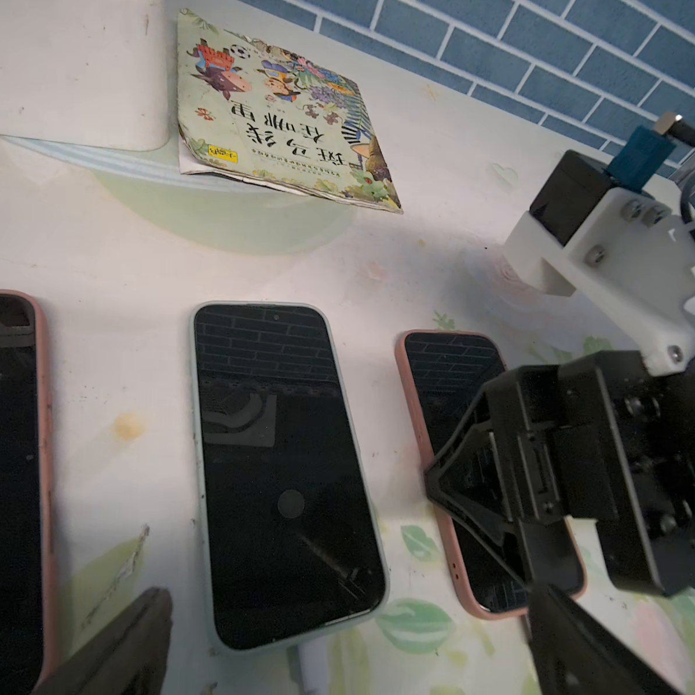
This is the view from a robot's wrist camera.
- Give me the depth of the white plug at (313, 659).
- 0.147 metres
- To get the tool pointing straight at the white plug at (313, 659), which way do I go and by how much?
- 0.014 metres to the left, 0.070 metres down
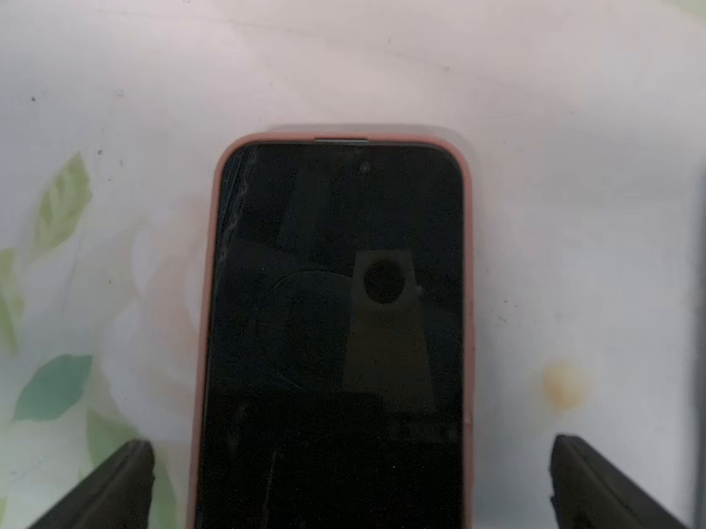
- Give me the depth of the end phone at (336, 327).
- 0.116 metres
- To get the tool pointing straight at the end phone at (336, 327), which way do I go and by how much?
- 0.004 metres to the left, 0.008 metres up
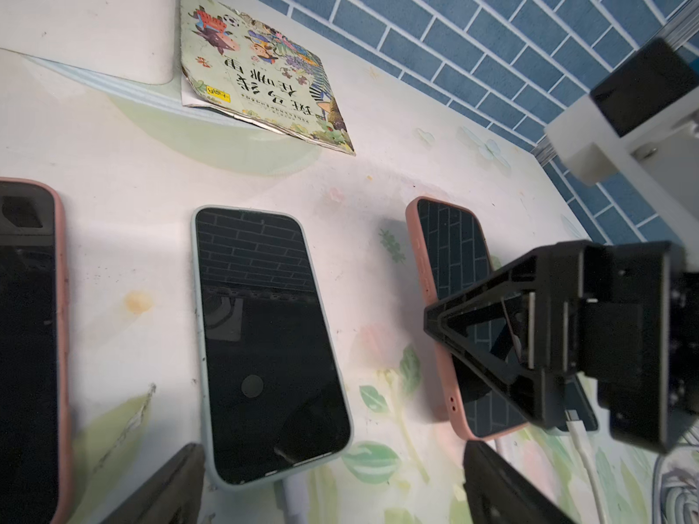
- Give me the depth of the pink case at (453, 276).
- 0.196 metres
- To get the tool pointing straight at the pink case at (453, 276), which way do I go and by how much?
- 0.080 metres to the right, 0.002 metres up
